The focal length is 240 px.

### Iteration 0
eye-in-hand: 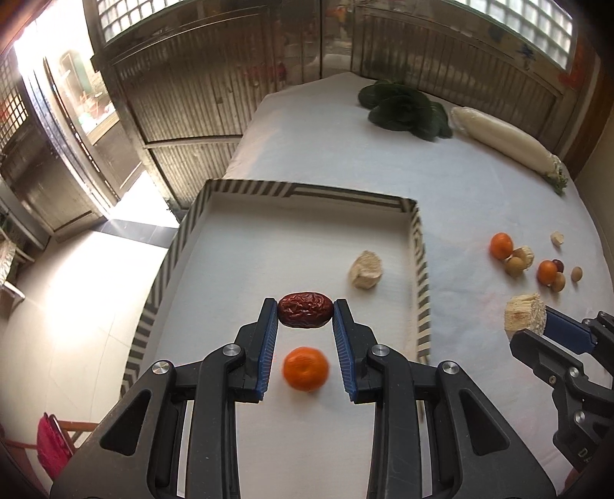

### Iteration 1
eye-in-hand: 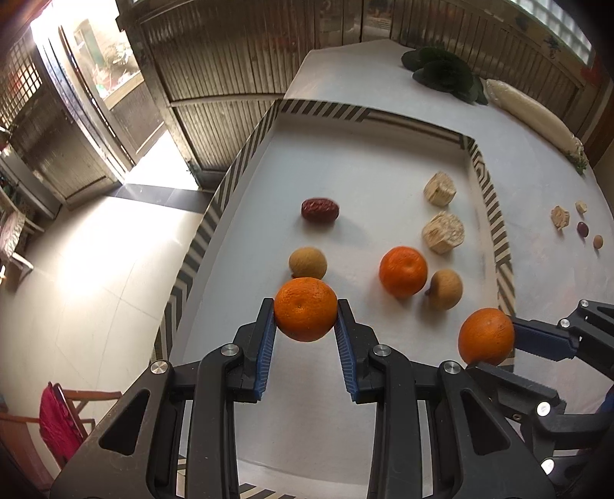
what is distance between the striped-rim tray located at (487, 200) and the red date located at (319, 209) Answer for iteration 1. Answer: approx. 15.8 cm

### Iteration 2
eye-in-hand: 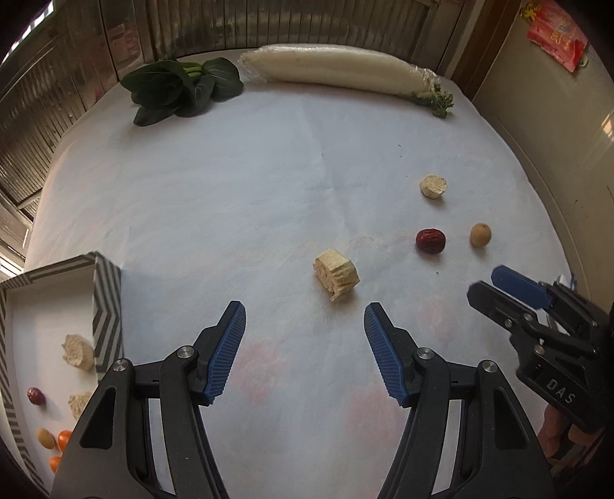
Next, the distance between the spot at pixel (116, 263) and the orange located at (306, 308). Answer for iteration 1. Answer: approx. 145.8 cm
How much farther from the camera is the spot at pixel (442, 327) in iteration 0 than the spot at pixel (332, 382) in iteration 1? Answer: 4.9 cm
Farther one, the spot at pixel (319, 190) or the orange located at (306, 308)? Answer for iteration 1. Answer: the spot at pixel (319, 190)
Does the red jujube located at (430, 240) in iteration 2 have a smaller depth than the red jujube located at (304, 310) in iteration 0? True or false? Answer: false
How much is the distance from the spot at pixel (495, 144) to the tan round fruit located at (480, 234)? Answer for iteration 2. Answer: approx. 28.8 cm
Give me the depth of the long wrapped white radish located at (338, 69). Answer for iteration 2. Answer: approx. 25.8 cm
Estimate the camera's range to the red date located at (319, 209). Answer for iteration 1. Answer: approx. 17.3 cm
